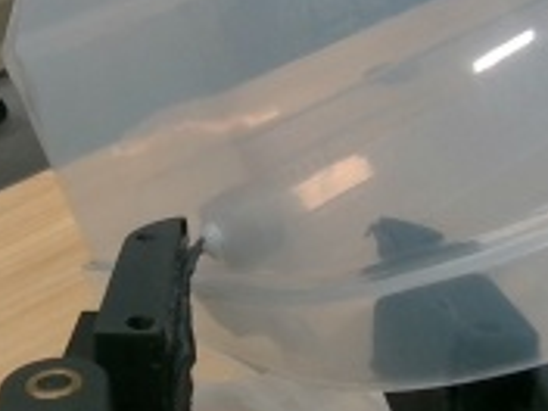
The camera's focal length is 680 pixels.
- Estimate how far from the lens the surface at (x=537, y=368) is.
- Roughly 7.8 centimetres.
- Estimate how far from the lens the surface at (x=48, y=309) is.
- Roughly 36.8 centimetres.
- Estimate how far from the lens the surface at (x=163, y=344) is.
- Roughly 7.5 centimetres.
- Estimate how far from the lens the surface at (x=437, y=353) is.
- Roughly 8.1 centimetres.
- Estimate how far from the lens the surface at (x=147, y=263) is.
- Roughly 9.2 centimetres.
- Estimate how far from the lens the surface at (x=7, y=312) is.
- Roughly 36.8 centimetres.
